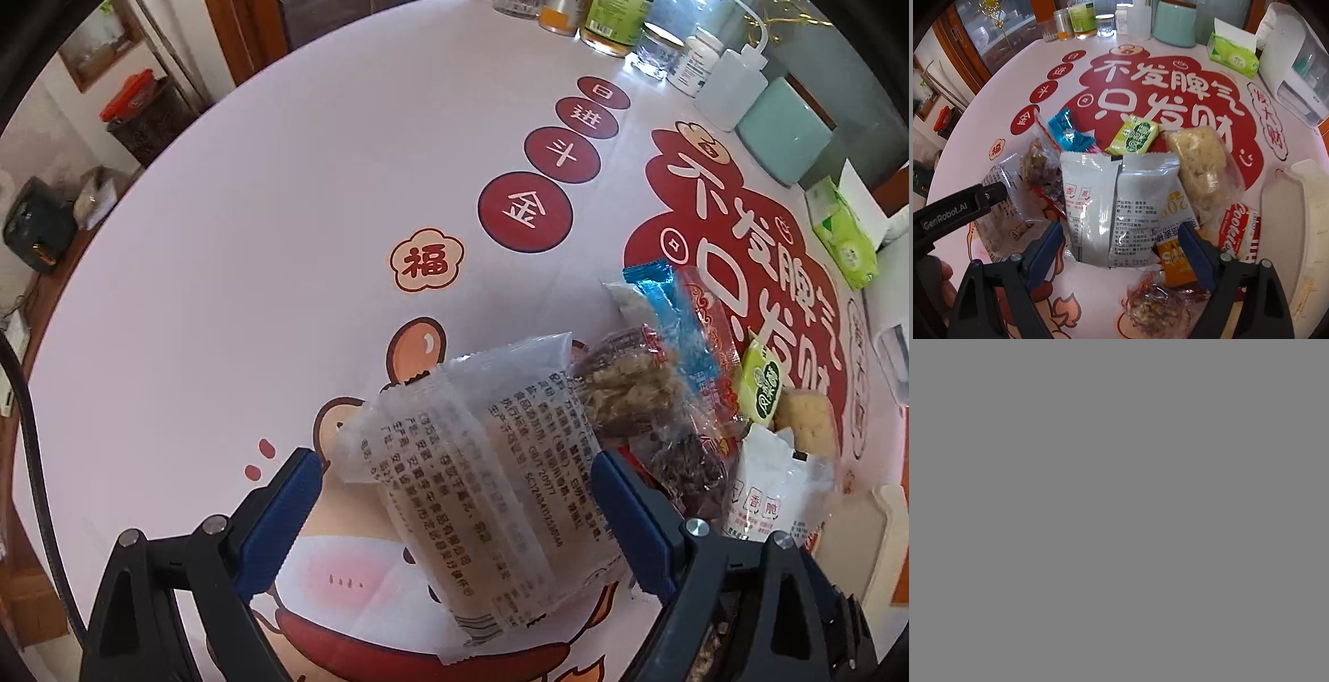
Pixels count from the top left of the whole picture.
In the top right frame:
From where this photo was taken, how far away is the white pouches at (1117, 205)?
around 10.6 centimetres
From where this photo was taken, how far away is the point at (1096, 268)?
around 13.9 centimetres
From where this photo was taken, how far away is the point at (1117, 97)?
around 22.7 centimetres
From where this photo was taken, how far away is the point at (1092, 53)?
around 29.7 centimetres
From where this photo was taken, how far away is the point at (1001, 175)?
around 14.2 centimetres
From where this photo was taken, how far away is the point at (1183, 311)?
around 10.7 centimetres
